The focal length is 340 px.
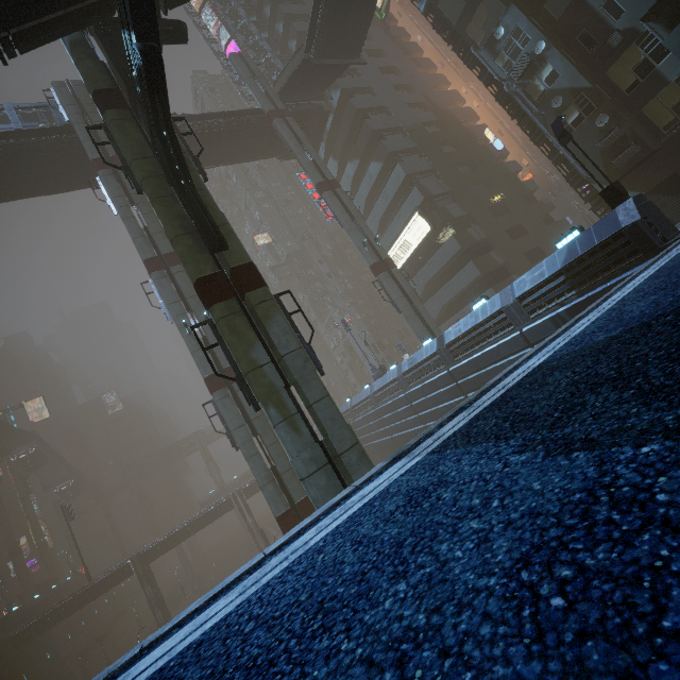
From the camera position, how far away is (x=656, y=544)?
1031 mm

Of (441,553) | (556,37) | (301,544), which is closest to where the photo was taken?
(441,553)

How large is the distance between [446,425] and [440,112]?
45.2 meters

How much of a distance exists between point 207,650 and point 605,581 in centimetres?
244

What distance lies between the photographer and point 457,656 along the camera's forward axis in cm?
107

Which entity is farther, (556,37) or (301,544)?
(556,37)

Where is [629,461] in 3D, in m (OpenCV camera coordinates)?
(1.27, 0.53, 1.49)

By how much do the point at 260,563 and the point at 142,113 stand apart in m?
14.9

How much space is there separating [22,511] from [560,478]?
10355cm

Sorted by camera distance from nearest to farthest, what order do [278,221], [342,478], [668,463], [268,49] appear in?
[668,463]
[342,478]
[268,49]
[278,221]

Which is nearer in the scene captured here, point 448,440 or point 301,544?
point 301,544

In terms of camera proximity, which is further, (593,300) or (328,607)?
(593,300)

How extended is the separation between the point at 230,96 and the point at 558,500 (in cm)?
9037

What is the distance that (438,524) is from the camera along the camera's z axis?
200 centimetres

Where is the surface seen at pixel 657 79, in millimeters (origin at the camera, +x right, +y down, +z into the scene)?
(16980, -13965, 18203)

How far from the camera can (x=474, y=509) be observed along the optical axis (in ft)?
6.26

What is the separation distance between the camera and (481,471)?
7.75ft

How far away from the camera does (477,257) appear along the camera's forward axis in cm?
3112

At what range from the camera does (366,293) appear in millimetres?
61344

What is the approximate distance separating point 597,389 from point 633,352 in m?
0.68

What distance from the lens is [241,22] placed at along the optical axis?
40.4 meters

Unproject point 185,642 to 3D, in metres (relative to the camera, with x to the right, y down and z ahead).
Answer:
(-1.19, 2.33, 2.62)

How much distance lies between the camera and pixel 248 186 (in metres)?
67.2
